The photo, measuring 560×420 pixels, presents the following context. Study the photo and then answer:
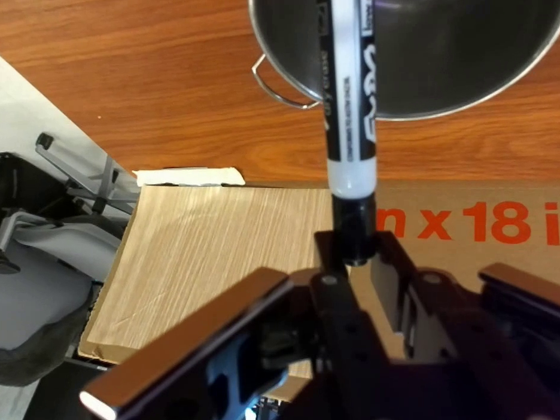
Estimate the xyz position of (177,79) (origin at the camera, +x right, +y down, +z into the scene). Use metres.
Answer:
(-0.067, -0.085, 0.288)

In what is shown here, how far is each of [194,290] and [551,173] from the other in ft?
0.901

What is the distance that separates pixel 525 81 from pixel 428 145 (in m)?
0.073

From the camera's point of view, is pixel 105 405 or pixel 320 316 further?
pixel 320 316

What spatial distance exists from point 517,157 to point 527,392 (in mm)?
239

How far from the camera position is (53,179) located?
2218 mm

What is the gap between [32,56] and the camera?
30.2 centimetres

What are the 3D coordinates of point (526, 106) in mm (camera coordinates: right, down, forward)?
(136, -57, 241)

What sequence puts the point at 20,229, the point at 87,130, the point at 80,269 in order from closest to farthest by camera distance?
1. the point at 87,130
2. the point at 20,229
3. the point at 80,269

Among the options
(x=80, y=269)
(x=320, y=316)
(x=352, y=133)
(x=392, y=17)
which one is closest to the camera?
(x=320, y=316)

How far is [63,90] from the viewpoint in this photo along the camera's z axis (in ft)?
1.076

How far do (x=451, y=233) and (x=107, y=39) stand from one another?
0.259 metres

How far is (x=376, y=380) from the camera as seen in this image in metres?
0.082

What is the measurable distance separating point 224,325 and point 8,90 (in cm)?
187.5

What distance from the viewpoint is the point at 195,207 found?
15.99 inches

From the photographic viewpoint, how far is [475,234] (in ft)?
0.992

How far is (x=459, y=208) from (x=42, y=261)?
1871mm

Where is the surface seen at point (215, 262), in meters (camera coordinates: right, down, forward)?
(-0.054, 0.044, 0.369)

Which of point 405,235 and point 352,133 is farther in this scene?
point 405,235

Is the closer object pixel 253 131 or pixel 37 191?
pixel 253 131

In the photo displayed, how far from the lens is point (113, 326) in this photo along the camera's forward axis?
373mm

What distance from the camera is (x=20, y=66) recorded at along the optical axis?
0.315 meters

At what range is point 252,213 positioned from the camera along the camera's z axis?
0.380 meters
